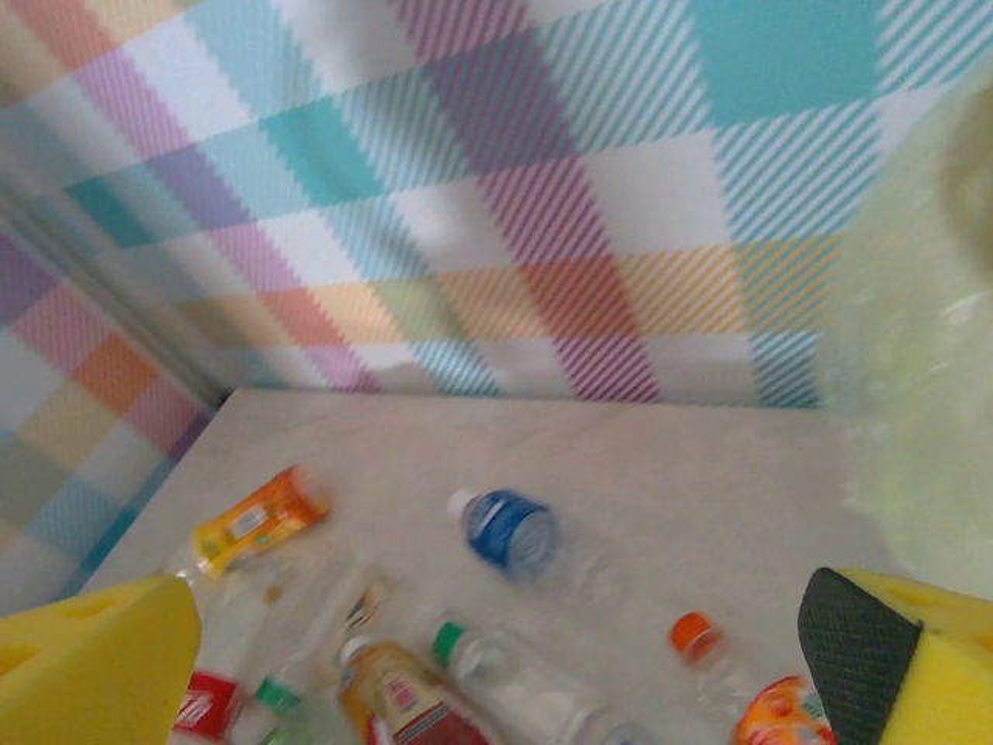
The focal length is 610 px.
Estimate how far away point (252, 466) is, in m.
0.76
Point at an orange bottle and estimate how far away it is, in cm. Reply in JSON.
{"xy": [258, 520], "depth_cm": 60.6}
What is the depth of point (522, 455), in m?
0.59
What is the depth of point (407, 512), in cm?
60.4
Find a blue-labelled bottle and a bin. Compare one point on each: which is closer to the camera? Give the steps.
Blue-labelled bottle: at (512, 530), depth ≈ 46.3 cm
Bin: at (931, 342), depth ≈ 18.0 cm
Comparison: 18.0 < 46.3
Answer: bin
